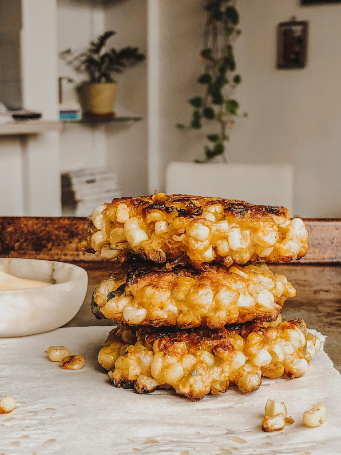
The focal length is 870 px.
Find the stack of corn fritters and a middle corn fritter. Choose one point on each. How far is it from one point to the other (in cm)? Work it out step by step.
Stack of corn fritters: pixel (197, 293), depth ≈ 32.0 cm
Middle corn fritter: pixel (192, 296), depth ≈ 32.0 cm
Difference across the image ≈ 0.2 cm
Depth difference = 32.0 - 32.0 = 0.0 cm
Total distance = √(difference across the image² + depth difference²) = √(0.2² + 0.0²) = 0.2 cm
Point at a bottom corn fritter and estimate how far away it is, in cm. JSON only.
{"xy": [207, 356], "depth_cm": 32.9}
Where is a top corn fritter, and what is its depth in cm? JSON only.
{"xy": [195, 231], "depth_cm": 31.8}
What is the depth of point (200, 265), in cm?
32.9
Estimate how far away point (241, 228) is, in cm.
32.9
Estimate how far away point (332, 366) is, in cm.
35.6
